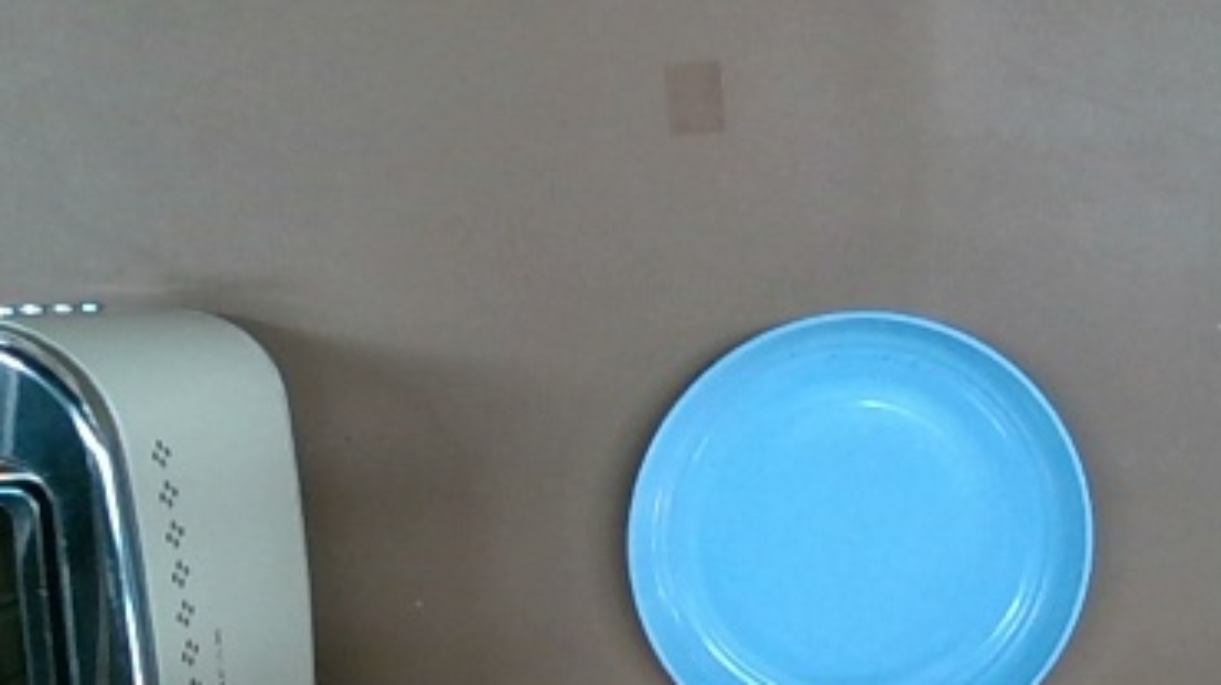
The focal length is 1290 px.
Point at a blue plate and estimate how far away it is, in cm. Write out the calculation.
Position in the image: (858, 521)
Endpoints: (630, 539), (1090, 539)
Span in the image = 1090 − 630 = 460 px
Real span ≈ 19.6 cm
Depth = focal length × real span ÷ span in the image = 1290 × 19.6 ÷ 460 = 55.0 cm
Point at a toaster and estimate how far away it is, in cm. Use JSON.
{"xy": [57, 501], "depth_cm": 37.4}
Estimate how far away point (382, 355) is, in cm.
54.9
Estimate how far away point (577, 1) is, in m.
0.532
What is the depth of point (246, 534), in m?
0.469
